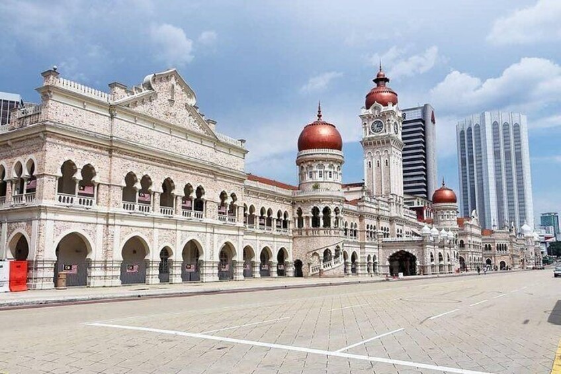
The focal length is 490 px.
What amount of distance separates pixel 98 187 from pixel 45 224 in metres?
4.29

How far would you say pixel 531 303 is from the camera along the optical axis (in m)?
19.2

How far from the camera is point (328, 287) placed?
107 feet

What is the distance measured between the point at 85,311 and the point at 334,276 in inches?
1391

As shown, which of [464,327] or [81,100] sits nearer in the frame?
[464,327]

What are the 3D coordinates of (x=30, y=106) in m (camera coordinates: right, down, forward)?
(-14.77, -4.73, 29.22)

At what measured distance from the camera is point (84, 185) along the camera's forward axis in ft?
99.0

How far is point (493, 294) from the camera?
78.0 ft

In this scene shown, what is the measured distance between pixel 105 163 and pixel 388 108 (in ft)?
173

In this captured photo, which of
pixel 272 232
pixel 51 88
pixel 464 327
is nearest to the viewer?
pixel 464 327

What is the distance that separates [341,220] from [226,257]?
48.1ft

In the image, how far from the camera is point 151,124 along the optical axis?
3316 centimetres

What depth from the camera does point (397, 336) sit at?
10391 millimetres

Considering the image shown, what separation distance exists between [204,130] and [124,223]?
35.3 feet

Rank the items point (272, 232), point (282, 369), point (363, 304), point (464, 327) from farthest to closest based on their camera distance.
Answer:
1. point (272, 232)
2. point (363, 304)
3. point (464, 327)
4. point (282, 369)

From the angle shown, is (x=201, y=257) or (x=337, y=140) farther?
(x=337, y=140)

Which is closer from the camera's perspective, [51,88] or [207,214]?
[51,88]

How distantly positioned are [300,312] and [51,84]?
19.8 m

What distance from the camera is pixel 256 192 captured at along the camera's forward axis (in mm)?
46531

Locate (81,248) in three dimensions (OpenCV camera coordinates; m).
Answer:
(-12.15, 3.76, 30.19)

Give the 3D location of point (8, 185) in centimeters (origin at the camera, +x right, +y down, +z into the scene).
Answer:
(-1532, -7, 2780)

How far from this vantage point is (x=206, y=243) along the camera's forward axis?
37.0 metres

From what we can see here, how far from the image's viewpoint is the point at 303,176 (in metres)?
51.8
